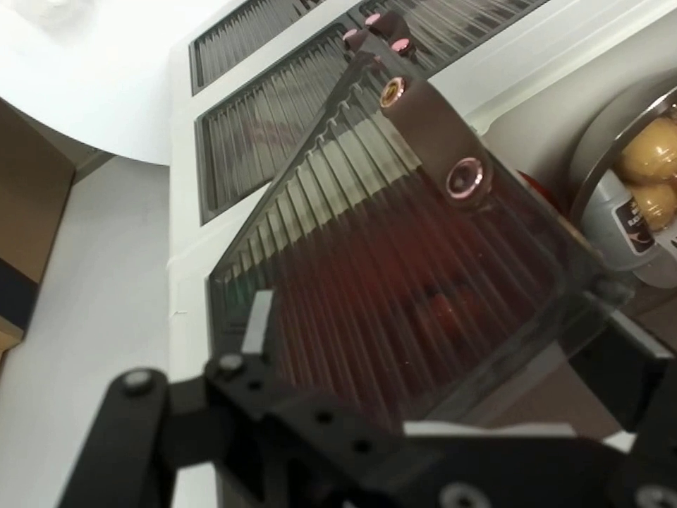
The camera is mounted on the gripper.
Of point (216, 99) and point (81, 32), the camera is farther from point (81, 32).
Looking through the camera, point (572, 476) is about 0.09 m away.
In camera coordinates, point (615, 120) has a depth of 0.35 m.
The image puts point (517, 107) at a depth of 0.35 m.
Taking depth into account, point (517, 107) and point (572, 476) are 0.31 m apart.
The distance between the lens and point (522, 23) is 0.36 m.
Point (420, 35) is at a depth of 0.43 m.
